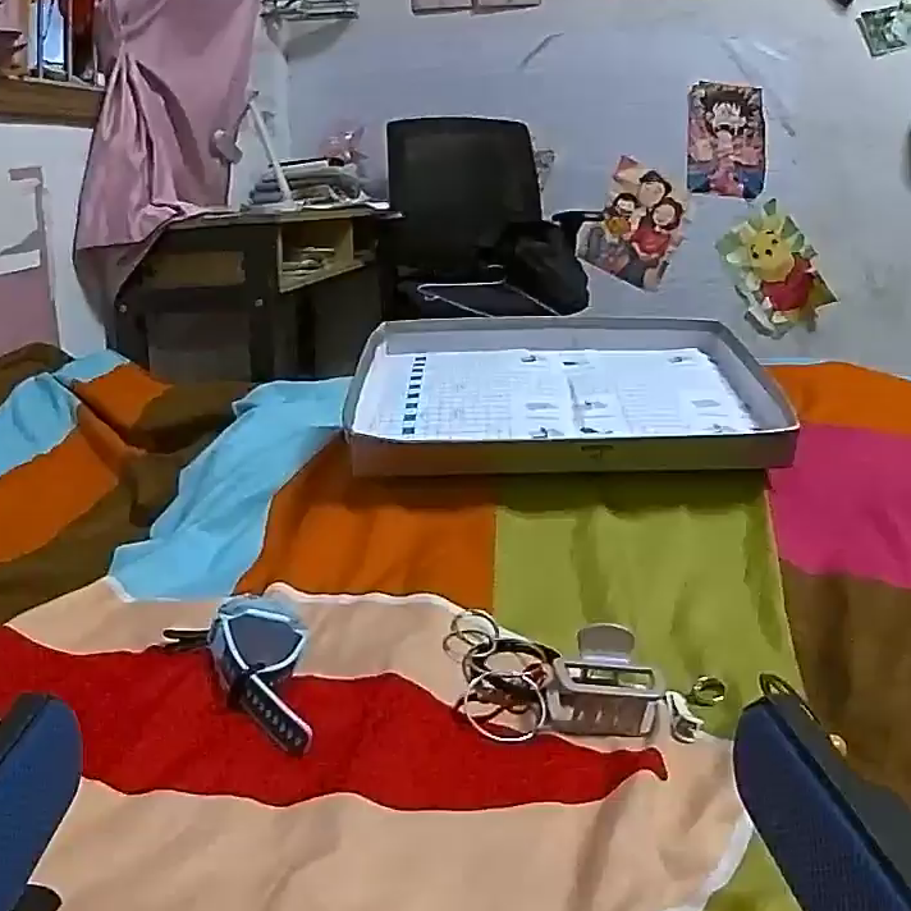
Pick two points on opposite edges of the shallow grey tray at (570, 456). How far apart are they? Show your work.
True size ≈ 36.8 cm
Edges: (350, 398), (780, 389)
Size in pixels = √((780 - 350)² + (398 - 389)²) = 430 px
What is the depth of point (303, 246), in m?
1.613
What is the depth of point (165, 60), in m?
1.559
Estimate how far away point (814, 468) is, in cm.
57.8
